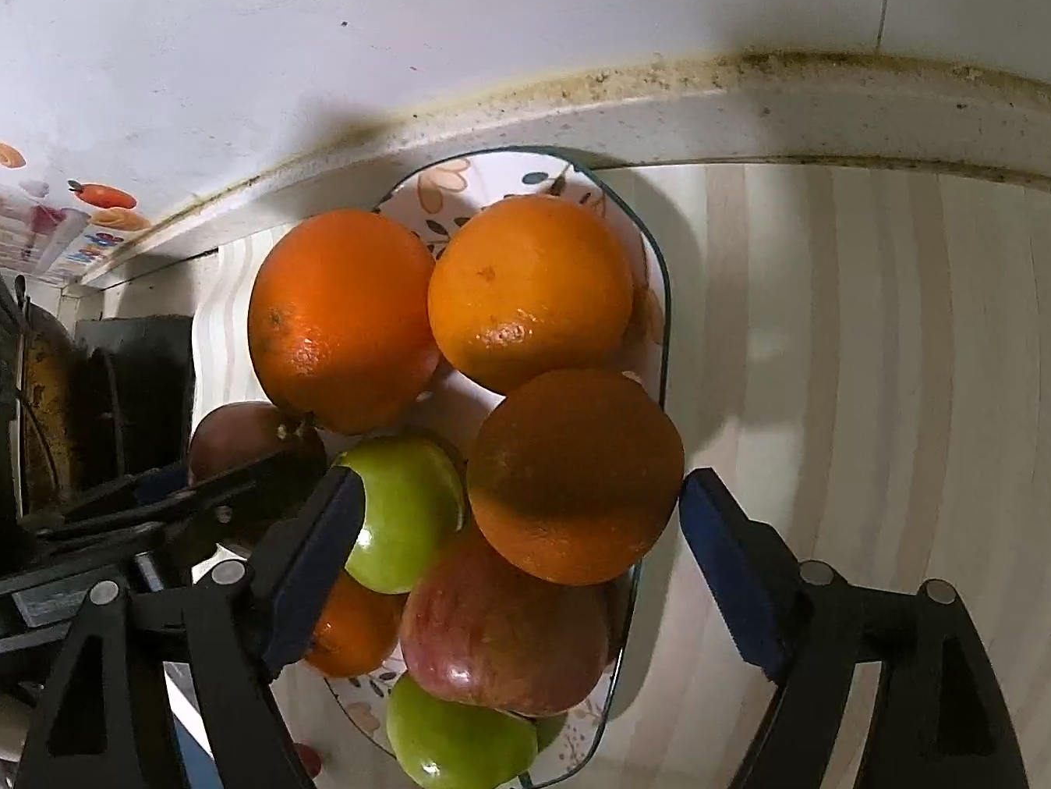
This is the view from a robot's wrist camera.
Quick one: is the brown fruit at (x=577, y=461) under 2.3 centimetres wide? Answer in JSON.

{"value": false}

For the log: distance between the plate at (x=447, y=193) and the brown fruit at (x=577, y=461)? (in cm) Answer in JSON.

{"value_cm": 13.8}

